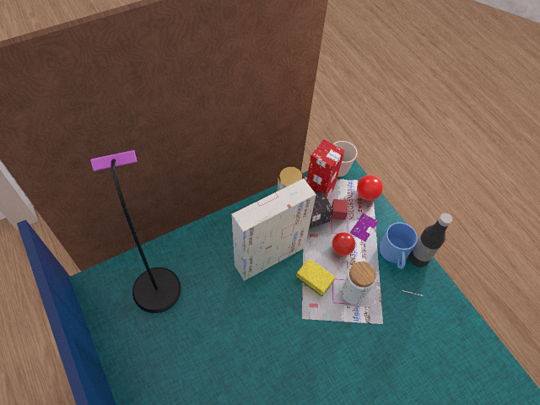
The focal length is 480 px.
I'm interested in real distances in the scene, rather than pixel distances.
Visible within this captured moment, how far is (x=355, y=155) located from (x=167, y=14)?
68.3 cm

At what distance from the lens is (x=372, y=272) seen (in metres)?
1.221

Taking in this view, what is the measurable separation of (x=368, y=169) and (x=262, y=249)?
1582mm

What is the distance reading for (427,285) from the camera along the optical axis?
1.354m

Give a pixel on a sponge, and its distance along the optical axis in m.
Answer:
(315, 277), 1.318 m

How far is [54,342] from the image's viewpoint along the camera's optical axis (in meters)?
2.108

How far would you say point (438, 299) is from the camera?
1.333 m

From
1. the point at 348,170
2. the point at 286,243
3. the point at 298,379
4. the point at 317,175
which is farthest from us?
the point at 348,170

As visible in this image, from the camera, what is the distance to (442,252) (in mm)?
2418

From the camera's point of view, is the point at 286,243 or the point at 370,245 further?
the point at 370,245

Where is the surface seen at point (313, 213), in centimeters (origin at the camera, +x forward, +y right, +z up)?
(138.0, 12.6, -3.3)

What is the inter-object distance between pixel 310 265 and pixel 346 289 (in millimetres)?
124

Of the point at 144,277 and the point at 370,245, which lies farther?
the point at 370,245

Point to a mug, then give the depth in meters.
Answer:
(400, 240), 1.425 meters

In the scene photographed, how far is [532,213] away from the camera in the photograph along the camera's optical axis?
2.566 meters

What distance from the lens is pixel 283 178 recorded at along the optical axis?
1.399 meters

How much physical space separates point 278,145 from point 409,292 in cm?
76.9

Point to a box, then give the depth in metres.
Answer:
(272, 229), 1.173 metres

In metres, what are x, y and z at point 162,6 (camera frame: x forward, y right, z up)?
(1.118, -0.252, 0.459)

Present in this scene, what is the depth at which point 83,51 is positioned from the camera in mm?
1107
